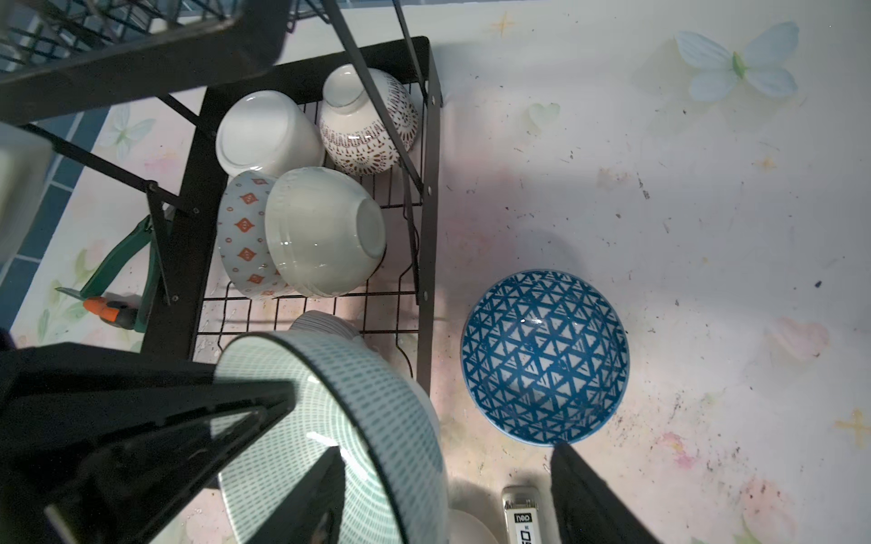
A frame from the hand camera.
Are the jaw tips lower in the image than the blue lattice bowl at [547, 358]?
yes
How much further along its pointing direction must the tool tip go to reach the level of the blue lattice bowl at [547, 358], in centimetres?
around 14.6 cm
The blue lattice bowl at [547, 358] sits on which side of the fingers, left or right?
right
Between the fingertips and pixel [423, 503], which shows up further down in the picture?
pixel [423, 503]
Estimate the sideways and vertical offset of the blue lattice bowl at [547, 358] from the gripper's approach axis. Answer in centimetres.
9.2 cm to the right and 8.4 cm down
